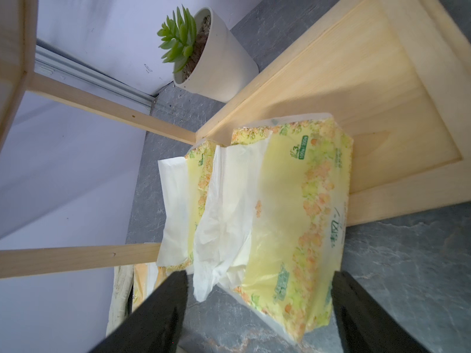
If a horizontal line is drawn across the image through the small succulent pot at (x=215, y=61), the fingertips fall below it.
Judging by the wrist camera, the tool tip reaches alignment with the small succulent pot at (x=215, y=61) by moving up.
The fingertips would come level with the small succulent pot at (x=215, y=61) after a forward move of 19 cm.
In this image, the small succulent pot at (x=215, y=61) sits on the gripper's left.
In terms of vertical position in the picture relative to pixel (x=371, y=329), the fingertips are further up.
